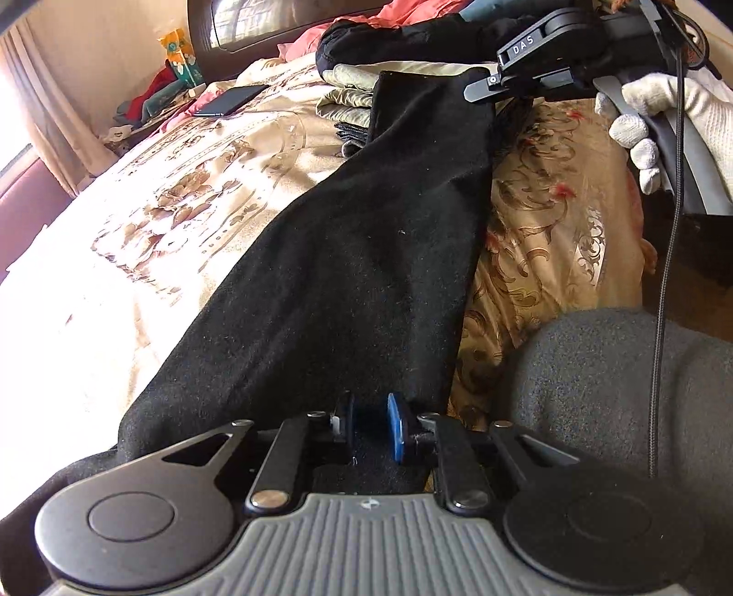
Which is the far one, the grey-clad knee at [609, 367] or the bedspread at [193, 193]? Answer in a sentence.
Of the two, the grey-clad knee at [609, 367] and the bedspread at [193, 193], the farther is the bedspread.
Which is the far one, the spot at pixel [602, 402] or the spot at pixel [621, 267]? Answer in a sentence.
Of the two, the spot at pixel [602, 402] and the spot at pixel [621, 267], the farther is the spot at pixel [621, 267].
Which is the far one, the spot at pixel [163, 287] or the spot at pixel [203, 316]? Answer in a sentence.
Of the two, the spot at pixel [163, 287] and the spot at pixel [203, 316], the farther is the spot at pixel [163, 287].
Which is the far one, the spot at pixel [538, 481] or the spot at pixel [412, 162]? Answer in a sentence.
Of the two, the spot at pixel [538, 481] and the spot at pixel [412, 162], the farther is the spot at pixel [412, 162].
